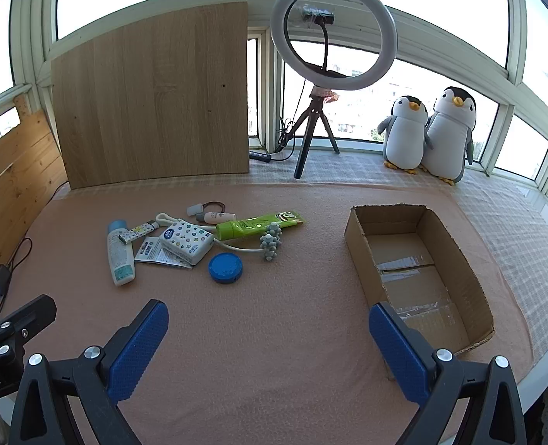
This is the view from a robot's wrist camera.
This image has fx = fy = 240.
Please verify whether the lens is less than 12 inches from the spot at (207,110). True or false?

false

Which one is farther, camera-wise: the patterned lighter at pixel (139,232) or the open cardboard box at pixel (456,258)?

the patterned lighter

I want to know how far the white lotion bottle at pixel (120,252) is from the camera.

13.0 inches

Tell me the distance from the camera to the tripod at pixel (306,138).

20.3 inches

How far is the round blue lid at pixel (225,268) away from the white lotion bottle at pixel (120,252)?

7.2 inches

The dotted tissue pack at pixel (186,239) — depth?

13.7 inches

What's the camera's distance to the round blue lid at pixel (225,268)?

13.1 inches

